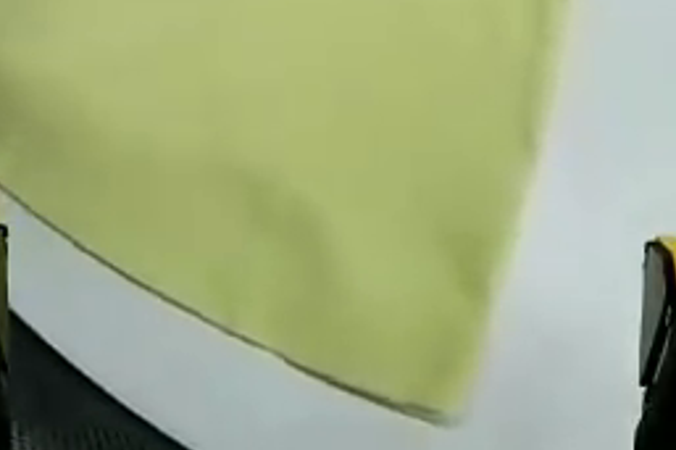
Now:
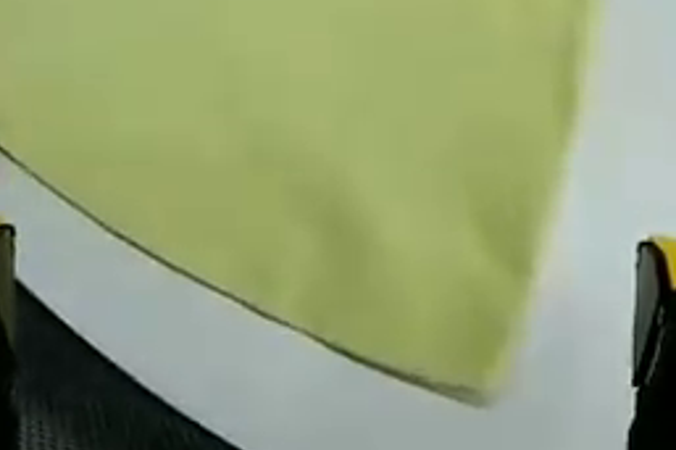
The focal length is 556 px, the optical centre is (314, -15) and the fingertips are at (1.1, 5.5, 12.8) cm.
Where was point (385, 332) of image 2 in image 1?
[349, 353]
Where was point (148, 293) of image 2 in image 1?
[121, 310]
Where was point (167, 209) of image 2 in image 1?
[138, 229]
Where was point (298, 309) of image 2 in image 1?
[265, 328]
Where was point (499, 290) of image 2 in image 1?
[459, 314]
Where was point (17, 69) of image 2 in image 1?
out of view
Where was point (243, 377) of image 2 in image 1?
[213, 393]
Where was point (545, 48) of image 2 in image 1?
[509, 80]
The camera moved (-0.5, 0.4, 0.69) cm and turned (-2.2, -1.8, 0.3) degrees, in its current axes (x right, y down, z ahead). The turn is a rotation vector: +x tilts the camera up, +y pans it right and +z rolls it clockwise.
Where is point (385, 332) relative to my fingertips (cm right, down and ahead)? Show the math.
Same point in image 1: (349, 353)
Lens distortion: too large to triangulate
Depth ≈ 13.7 cm
Right of the camera ≈ 2.0 cm
Down from the camera ≈ 10.0 cm
Offset = (right, down, depth) - fingertips = (2.0, 10.0, 13.7) - (1.1, 5.5, 12.8) = (0.9, 4.5, 0.9) cm
Would closing now pinch that exact spot? no
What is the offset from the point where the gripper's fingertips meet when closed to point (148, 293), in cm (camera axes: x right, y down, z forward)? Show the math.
Same point in image 1: (121, 310)
Lens distortion: too large to triangulate
Depth ≈ 15.7 cm
Right of the camera ≈ -5.5 cm
Down from the camera ≈ 10.1 cm
Offset = (right, down, depth) - fingertips = (-5.5, 10.1, 15.7) - (1.1, 5.5, 12.8) = (-6.6, 4.6, 2.9) cm
Would closing now pinch that exact spot? no
